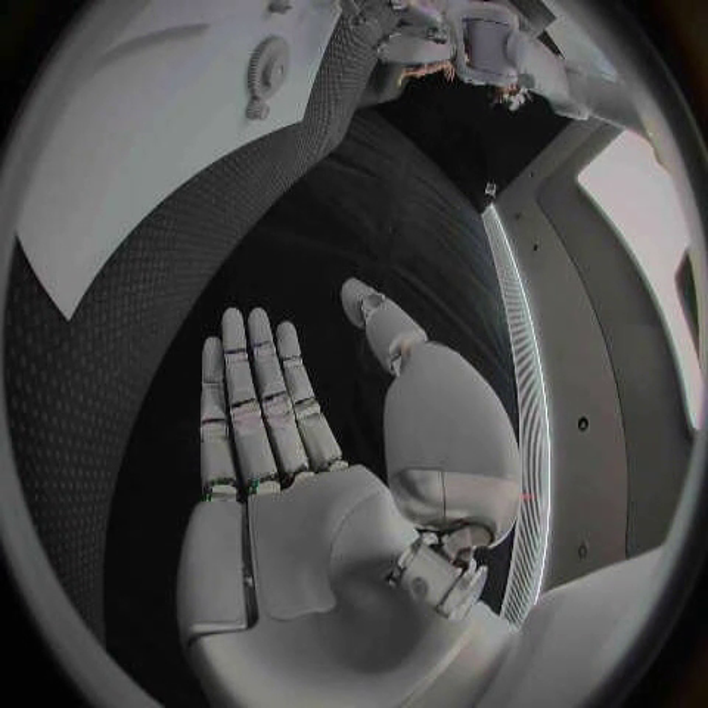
Prompt: closer to camera: point (247, 213) or point (192, 247)?
Response: Point (192, 247) is closest.

Prompt: Point (188, 285) to point (210, 183), how far, in millimetres?
Response: About 112mm.

Prompt: Which sits further from the lens, point (170, 334) or point (210, 183)?
Response: Point (170, 334), it's more distant.

Prompt: For this image, is point (188, 285) less than 500mm away from the camera?
Response: Yes

Prompt: how far point (247, 213) from point (170, 334)
(Unit: millimetres)
Response: roughly 202mm

